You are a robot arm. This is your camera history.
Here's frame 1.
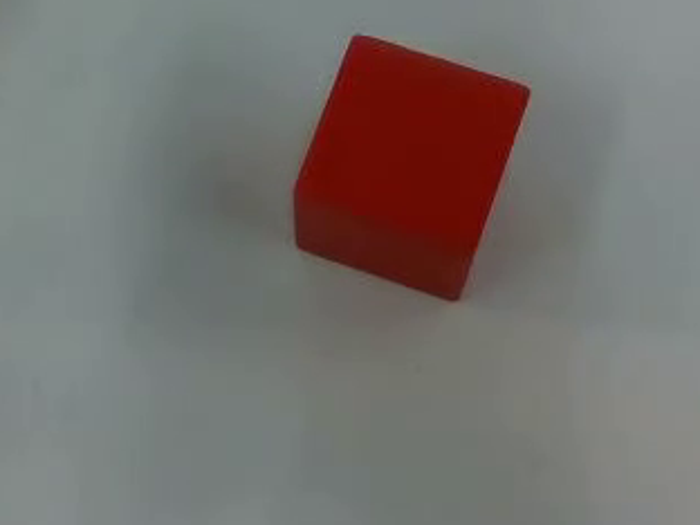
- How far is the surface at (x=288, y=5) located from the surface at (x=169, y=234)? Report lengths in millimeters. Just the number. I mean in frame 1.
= 81
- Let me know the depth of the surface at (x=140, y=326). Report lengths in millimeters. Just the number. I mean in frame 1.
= 382
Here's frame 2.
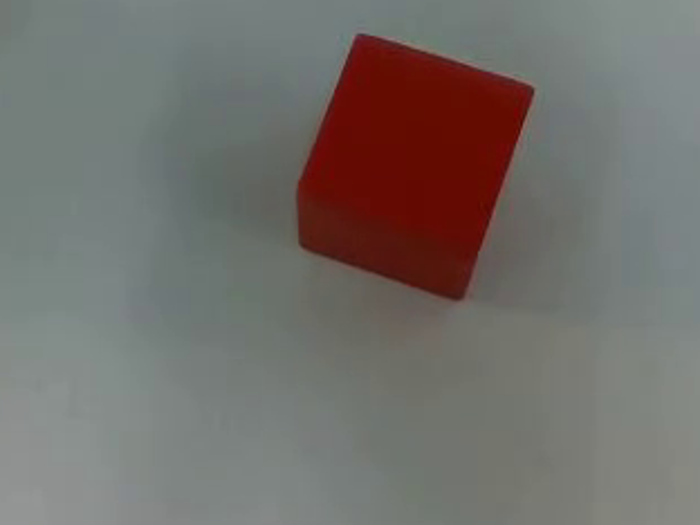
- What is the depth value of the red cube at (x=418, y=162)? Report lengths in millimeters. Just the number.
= 346
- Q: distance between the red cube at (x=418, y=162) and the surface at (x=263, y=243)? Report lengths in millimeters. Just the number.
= 64
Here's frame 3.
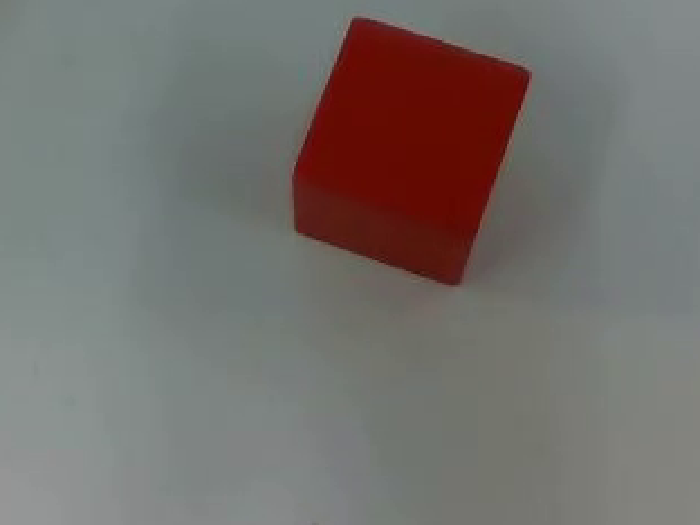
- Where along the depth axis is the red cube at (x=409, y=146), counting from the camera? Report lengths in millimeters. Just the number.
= 343
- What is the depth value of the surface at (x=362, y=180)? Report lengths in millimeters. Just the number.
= 341
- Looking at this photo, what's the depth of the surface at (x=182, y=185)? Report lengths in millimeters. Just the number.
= 390
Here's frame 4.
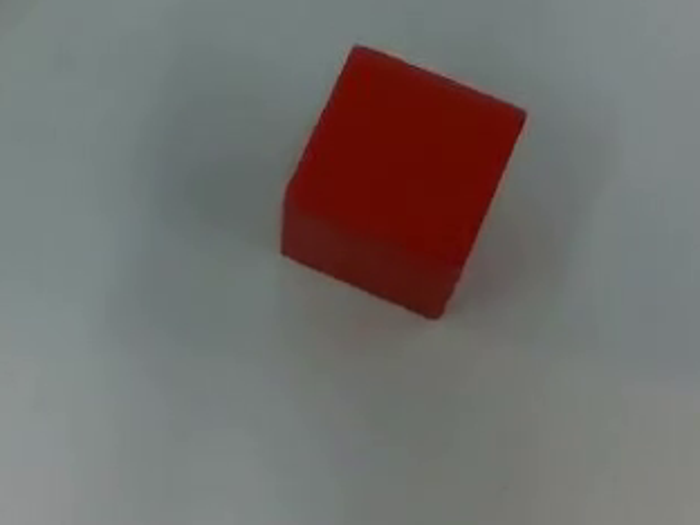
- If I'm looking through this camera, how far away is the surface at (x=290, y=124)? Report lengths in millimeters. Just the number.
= 399
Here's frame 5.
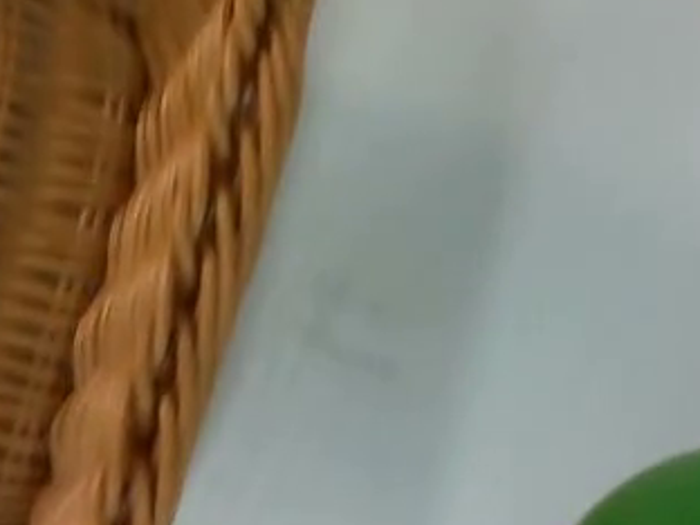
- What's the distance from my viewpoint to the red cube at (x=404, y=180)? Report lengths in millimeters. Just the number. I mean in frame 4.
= 343
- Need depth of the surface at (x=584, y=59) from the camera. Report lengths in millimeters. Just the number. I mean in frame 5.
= 313
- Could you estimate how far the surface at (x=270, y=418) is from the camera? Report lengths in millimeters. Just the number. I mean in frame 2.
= 374
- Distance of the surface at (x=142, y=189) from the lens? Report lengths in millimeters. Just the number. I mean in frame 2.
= 395
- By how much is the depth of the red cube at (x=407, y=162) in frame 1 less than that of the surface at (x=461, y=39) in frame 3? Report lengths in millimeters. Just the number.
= 60
